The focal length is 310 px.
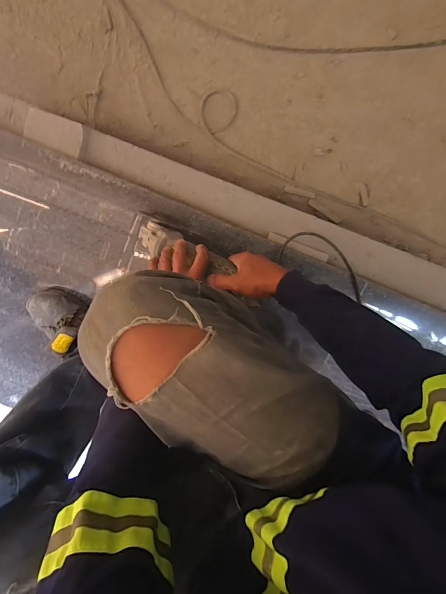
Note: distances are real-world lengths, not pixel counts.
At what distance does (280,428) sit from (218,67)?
84.2cm

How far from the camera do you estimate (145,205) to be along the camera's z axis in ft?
2.168

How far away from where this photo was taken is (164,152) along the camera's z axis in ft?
2.639

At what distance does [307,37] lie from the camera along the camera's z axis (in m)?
0.720

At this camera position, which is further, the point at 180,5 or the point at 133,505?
the point at 180,5

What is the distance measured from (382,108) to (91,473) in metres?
0.953

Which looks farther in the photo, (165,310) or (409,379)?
(409,379)

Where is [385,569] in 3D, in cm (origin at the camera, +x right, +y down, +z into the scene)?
(10.4, 17.4, 22.0)

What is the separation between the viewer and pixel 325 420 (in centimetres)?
36.6

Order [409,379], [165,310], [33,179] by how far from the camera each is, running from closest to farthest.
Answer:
[165,310]
[409,379]
[33,179]

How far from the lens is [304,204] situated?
82.9 cm

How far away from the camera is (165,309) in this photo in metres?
0.302

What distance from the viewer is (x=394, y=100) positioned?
75.1 centimetres

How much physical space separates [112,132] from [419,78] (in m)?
0.797

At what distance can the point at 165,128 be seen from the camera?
0.790 meters

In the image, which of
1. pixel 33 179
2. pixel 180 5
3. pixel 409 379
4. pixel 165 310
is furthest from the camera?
pixel 180 5

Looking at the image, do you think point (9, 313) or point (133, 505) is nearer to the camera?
point (133, 505)

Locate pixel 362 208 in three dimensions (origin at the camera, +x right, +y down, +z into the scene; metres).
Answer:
(0.373, -0.243, 0.822)

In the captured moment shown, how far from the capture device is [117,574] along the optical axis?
27.6 centimetres

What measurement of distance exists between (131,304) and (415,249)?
0.827m

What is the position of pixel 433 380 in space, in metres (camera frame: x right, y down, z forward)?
(0.213, 0.082, 0.331)

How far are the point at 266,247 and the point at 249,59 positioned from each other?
0.500 meters

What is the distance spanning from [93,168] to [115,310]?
0.505 m
